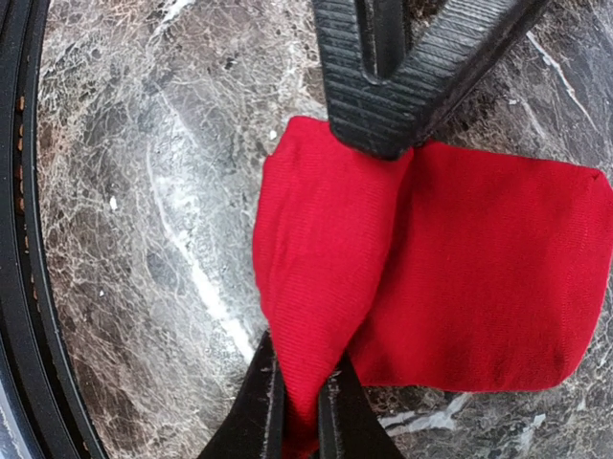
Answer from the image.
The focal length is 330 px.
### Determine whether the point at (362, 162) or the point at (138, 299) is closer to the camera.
The point at (362, 162), by the look of it.

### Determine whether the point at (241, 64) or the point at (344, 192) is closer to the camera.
The point at (344, 192), by the look of it.

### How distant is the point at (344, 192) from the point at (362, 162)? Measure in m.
Best guess: 0.009 m.

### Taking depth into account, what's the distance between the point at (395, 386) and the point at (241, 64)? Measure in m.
About 0.125 m.

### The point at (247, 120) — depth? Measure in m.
Close to 0.107 m.

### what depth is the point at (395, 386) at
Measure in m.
It's 0.096 m away.

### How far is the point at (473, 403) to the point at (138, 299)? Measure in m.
My estimate is 0.124 m.

